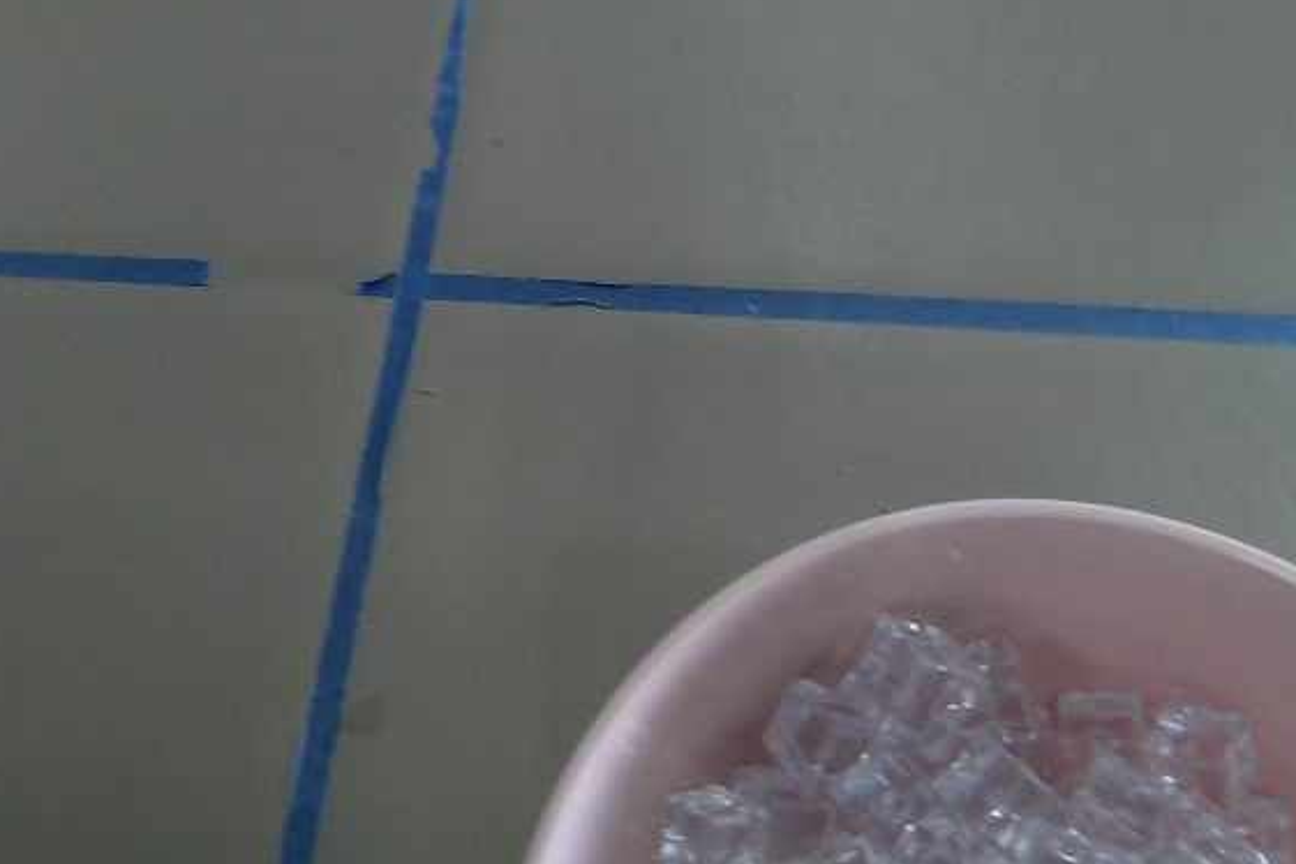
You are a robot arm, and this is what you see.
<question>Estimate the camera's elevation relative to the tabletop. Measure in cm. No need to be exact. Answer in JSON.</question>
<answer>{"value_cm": 32}</answer>
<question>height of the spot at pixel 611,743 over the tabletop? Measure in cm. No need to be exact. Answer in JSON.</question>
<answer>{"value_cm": 9}</answer>
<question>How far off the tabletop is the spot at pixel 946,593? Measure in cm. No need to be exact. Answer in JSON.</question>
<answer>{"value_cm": 6}</answer>
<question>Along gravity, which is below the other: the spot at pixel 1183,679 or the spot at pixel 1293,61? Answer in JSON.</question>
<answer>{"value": "spot at pixel 1293,61"}</answer>
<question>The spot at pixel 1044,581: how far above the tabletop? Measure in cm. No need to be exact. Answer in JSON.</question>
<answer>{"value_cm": 7}</answer>
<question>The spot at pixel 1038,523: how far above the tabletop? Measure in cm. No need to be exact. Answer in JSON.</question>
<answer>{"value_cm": 10}</answer>
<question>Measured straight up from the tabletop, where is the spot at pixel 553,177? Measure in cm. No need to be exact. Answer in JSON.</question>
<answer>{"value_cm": 0}</answer>
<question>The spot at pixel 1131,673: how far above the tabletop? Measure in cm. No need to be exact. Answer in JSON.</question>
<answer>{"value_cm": 5}</answer>
